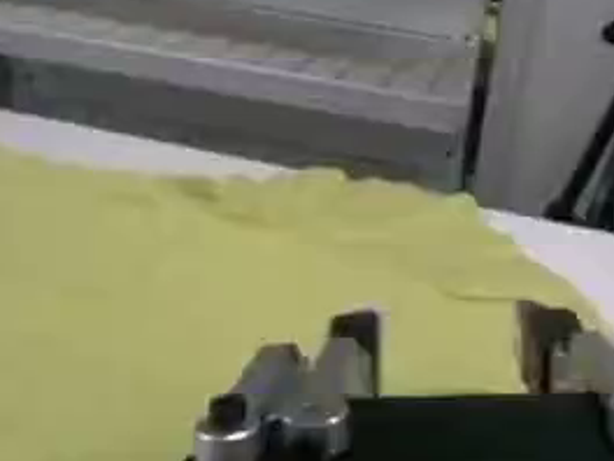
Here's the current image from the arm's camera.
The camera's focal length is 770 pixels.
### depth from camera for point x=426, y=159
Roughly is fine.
129 cm

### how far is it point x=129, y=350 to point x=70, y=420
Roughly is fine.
4 cm

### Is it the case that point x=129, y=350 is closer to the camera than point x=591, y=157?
Yes

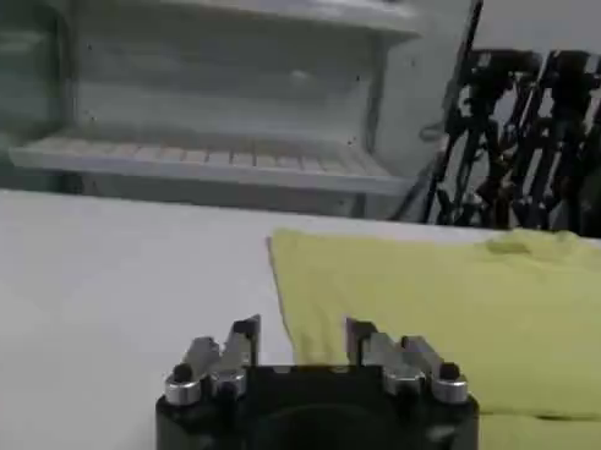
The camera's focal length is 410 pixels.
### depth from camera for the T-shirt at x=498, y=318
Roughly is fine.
34 cm

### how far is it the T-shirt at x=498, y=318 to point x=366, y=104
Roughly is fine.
104 cm

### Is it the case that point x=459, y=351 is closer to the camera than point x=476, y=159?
Yes

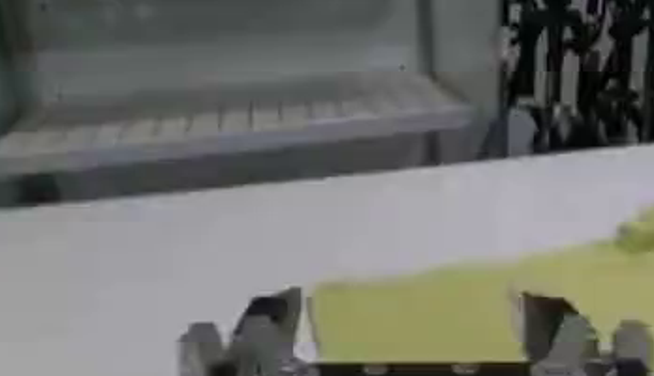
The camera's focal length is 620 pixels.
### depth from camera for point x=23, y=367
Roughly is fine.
42 cm

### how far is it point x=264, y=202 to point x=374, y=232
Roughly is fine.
14 cm

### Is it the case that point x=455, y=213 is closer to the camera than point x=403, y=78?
Yes

